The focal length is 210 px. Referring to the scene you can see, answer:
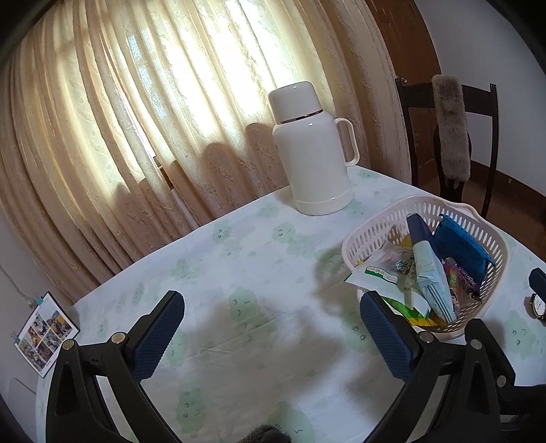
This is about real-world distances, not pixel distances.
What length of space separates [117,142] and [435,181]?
7.798 ft

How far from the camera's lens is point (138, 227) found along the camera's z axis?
86.3cm

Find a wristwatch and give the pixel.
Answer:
(539, 305)

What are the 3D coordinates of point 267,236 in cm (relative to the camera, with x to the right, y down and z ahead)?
(-1.0, 1.1, 40.0)

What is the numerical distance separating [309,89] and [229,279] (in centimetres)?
34.8

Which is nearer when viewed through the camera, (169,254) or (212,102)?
(169,254)

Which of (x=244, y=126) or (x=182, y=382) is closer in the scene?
(x=182, y=382)

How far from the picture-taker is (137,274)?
42.8cm

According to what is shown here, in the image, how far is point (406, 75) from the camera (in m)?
0.976

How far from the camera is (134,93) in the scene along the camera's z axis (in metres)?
0.562

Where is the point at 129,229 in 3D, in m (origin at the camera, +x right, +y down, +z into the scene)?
(-0.673, -0.004, 0.825)

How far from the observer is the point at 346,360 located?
0.173 meters

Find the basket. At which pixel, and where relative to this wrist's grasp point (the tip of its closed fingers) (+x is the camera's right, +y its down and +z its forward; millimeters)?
(379,225), offset (128, -41, 97)

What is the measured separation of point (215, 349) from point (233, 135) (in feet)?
2.552

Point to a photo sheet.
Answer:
(44, 334)

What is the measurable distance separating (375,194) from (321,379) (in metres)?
0.350

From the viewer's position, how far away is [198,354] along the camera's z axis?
0.234 m

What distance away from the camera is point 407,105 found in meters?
0.546

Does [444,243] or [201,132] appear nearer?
[444,243]

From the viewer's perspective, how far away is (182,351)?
24.2cm
